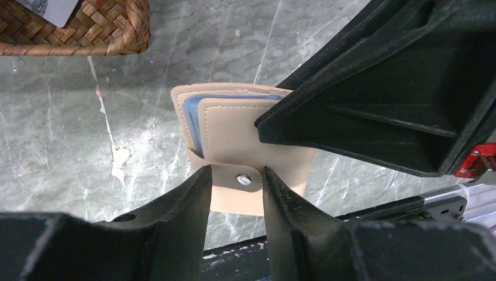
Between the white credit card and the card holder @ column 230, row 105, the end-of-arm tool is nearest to the card holder.
